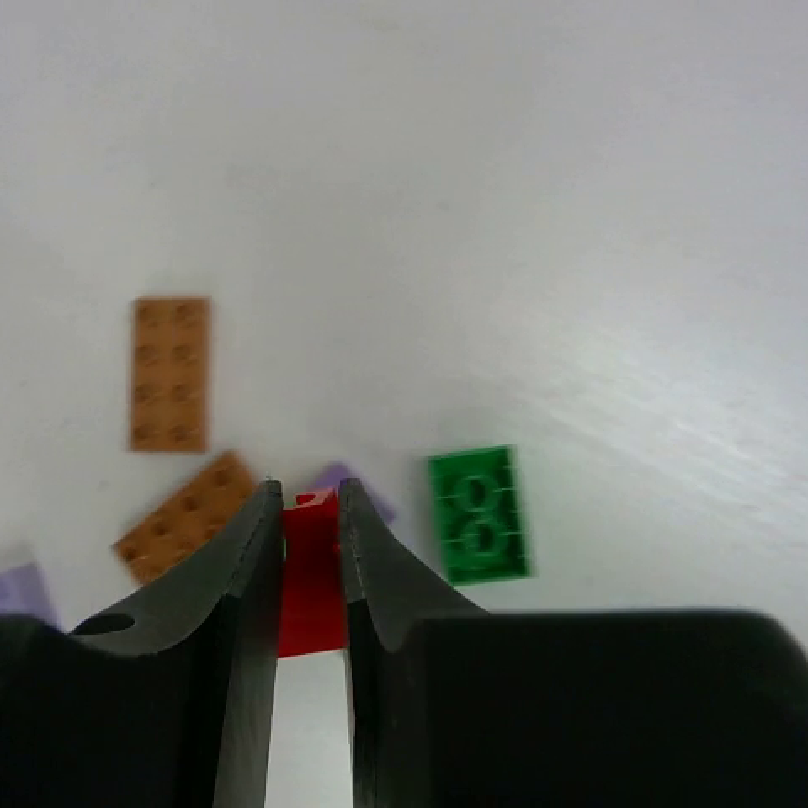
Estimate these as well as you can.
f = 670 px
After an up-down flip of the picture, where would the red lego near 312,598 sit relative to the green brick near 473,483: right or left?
left
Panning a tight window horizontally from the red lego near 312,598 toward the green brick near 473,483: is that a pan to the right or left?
right
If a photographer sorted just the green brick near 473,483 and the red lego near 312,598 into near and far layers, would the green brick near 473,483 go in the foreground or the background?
the background
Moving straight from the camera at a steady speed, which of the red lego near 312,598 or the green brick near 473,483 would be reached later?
the green brick
